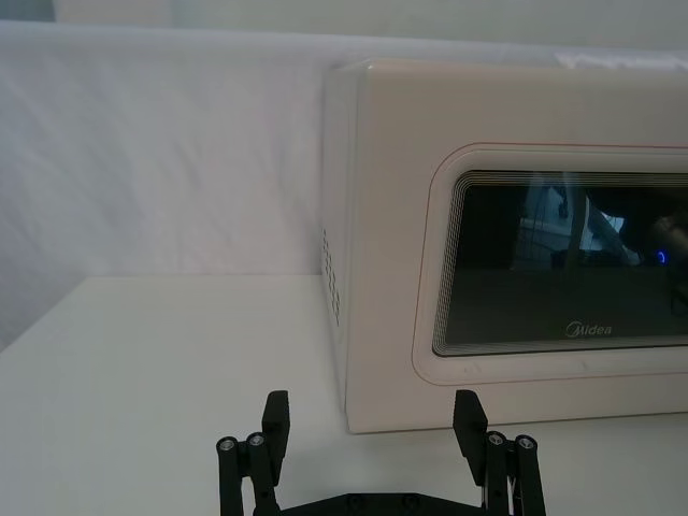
The door at column 559, row 270 and the surface at column 576, row 110 differ in depth, and the closer of them is the surface at column 576, row 110.
Out of the surface at column 90, row 212 and the surface at column 133, row 355, the one further from the camera is the surface at column 90, row 212.
Weighing the surface at column 24, row 257 against the surface at column 584, row 495 for camera distance, the nearer is the surface at column 584, row 495.
The additional distance from the camera to the surface at column 511, row 61, beyond the surface at column 539, row 392, is 19.4 cm.
As the crow flies, the surface at column 539, row 392 to the door at column 559, row 270 is 9.3 cm.
